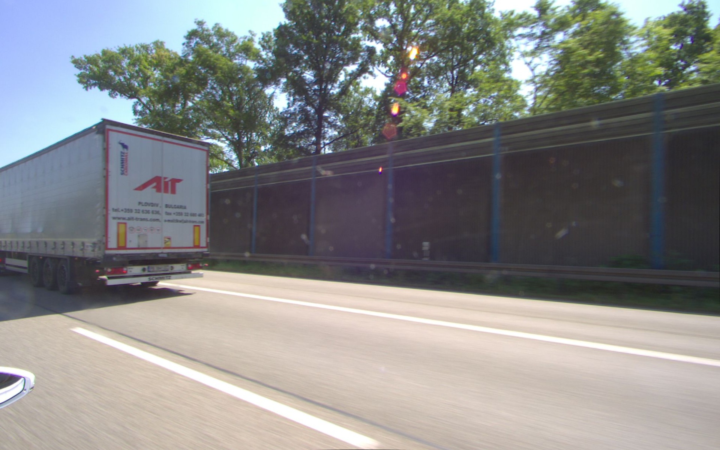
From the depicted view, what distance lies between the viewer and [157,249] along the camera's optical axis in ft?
28.6

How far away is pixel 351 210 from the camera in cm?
1510

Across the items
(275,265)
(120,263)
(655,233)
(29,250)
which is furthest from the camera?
(275,265)

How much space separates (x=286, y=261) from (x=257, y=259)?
1.87 m

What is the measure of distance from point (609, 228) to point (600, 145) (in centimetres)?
221

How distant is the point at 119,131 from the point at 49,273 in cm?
561

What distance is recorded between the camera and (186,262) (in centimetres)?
971

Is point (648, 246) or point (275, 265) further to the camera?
point (275, 265)

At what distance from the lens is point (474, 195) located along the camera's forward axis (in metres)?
12.1

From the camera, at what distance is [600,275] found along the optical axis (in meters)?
8.88

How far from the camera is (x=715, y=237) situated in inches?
342

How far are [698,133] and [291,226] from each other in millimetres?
14220

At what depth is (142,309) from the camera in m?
7.70

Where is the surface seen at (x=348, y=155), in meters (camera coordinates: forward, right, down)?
(15.38, -0.48, -3.09)

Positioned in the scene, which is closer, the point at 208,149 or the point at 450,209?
the point at 208,149

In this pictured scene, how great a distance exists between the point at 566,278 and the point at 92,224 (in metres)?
11.5

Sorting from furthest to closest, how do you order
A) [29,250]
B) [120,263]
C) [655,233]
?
[29,250]
[655,233]
[120,263]

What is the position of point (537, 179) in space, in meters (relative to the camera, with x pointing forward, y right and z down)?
(11.03, 5.30, -1.52)

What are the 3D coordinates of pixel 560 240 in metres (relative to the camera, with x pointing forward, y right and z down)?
(10.59, 5.76, 0.25)

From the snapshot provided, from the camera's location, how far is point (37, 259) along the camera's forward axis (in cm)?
1173

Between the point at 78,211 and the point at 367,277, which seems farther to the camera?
the point at 367,277

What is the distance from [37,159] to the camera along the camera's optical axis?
1148cm

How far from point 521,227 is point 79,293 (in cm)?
1263
